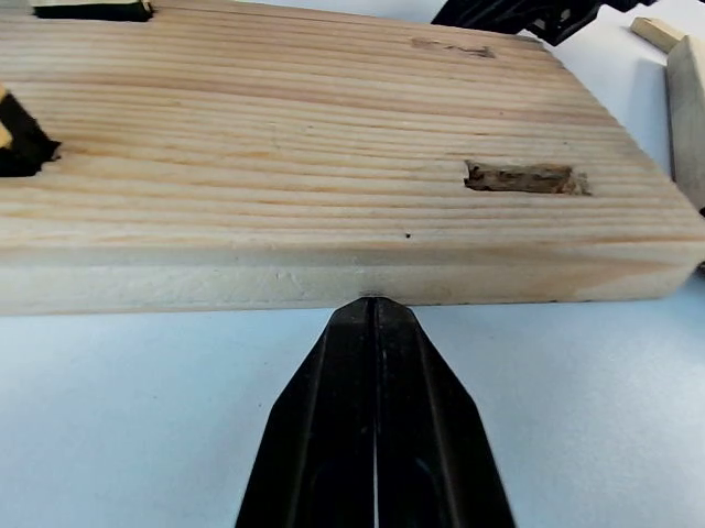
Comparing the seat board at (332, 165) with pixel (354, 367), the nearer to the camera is pixel (354, 367).
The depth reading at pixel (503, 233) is 8.9 cm.
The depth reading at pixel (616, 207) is 9.9 cm.
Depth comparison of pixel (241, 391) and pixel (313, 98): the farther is pixel (313, 98).
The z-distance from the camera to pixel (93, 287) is 8.4 cm.
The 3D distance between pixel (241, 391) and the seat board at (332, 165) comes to 6.8 cm.
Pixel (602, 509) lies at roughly 8.3 cm from the camera.
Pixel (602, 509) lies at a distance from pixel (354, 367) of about 7.5 cm.
